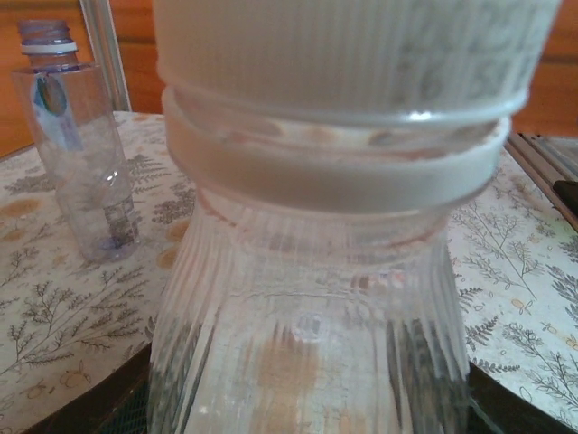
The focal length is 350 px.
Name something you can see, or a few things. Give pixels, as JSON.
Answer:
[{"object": "ribbed bottle", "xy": [307, 335]}]

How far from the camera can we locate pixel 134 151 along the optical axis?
51.4 cm

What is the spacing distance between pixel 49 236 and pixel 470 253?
0.397 meters

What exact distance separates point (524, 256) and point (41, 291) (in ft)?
1.362

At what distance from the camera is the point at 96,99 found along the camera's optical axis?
0.246m

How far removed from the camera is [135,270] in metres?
0.295

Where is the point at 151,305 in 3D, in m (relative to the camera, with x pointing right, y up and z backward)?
(-0.104, -0.067, -0.263)

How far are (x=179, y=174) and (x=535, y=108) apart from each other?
1.937ft

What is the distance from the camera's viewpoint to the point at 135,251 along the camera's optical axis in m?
0.316

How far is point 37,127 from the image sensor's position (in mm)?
242

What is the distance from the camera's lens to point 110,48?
26.12 inches

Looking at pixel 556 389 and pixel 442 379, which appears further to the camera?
pixel 556 389

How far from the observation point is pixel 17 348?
9.00 inches

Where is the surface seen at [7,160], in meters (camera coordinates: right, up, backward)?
(-0.386, 0.076, -0.477)

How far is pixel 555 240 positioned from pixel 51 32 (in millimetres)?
458

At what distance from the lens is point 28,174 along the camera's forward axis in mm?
441

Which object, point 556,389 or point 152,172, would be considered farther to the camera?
point 152,172

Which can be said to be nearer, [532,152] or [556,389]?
[556,389]
